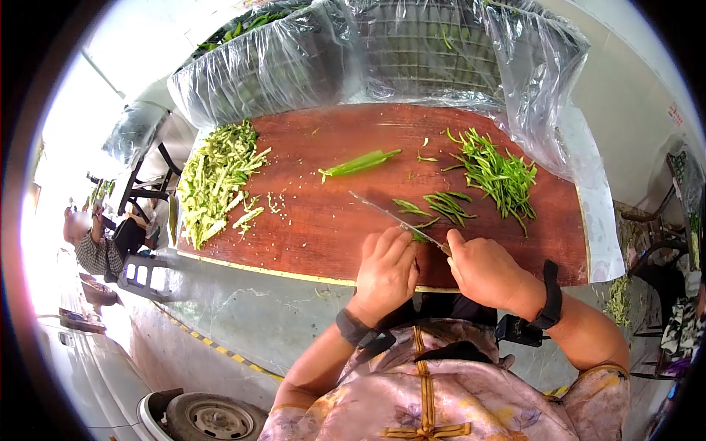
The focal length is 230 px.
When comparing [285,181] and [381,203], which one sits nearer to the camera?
[381,203]

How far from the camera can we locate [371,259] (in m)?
0.330

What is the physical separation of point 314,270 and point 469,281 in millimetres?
255

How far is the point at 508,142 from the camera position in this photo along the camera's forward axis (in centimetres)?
39.4

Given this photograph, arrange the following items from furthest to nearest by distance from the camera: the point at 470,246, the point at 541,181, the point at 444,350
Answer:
1. the point at 541,181
2. the point at 444,350
3. the point at 470,246

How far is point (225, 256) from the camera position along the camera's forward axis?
0.407 m

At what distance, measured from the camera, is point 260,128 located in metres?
0.490

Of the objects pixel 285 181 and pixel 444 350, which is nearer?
pixel 444 350

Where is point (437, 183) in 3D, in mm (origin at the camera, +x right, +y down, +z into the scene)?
(117, -90, 392)

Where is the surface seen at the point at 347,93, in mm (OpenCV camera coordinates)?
(-63, -335, 466)

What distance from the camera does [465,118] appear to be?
423mm

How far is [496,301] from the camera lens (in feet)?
0.706

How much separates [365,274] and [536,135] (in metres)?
0.405

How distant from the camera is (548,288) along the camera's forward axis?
7.43 inches

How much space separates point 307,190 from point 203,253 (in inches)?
11.58

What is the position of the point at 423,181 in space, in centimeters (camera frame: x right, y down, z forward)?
(9.1, -9.3, 39.6)

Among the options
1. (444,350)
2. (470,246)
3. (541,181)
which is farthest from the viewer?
(541,181)

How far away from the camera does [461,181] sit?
38.7 cm

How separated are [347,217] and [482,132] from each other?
1.103 ft

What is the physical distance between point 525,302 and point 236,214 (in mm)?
524

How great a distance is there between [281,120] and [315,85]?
0.131 metres

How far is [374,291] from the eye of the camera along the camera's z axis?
12.54 inches
